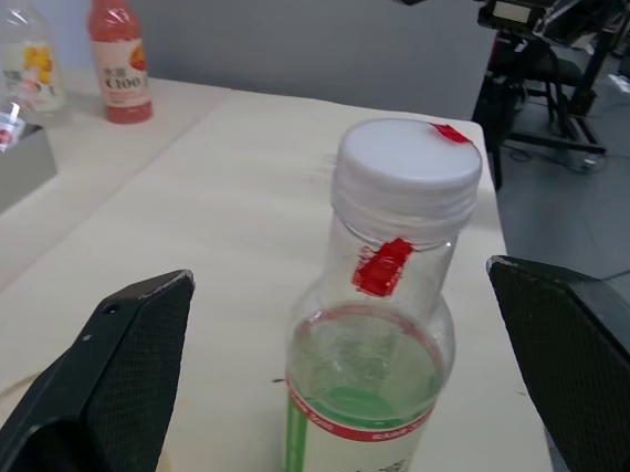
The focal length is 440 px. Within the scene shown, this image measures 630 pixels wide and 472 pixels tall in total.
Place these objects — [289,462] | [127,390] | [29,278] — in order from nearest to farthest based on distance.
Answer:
1. [127,390]
2. [289,462]
3. [29,278]

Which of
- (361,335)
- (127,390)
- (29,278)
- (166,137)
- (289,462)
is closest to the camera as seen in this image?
(127,390)

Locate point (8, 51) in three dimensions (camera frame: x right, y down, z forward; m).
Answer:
(-0.356, -0.214, 0.487)

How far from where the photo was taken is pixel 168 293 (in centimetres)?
8.6

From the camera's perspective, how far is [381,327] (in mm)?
137

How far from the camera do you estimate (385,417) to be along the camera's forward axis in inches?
5.69

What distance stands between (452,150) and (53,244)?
1.222 ft

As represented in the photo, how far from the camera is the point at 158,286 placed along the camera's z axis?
0.09m

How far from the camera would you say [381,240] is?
4.42 inches

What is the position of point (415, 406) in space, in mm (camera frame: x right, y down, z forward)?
(34, 57, 147)

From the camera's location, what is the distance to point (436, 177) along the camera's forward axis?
10.4cm

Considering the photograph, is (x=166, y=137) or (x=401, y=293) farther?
(x=166, y=137)

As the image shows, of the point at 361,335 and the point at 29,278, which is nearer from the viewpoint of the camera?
the point at 361,335

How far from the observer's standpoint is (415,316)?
5.36 inches

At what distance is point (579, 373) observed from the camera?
0.07 metres

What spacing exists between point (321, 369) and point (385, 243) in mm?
57

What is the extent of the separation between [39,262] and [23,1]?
1.097 feet

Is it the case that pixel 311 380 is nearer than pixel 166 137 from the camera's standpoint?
Yes

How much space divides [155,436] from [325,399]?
0.273ft

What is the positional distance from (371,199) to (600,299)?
0.05 meters

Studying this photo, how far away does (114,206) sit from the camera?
1.392 ft

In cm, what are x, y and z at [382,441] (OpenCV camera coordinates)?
(2.4, 7.1, 15.1)
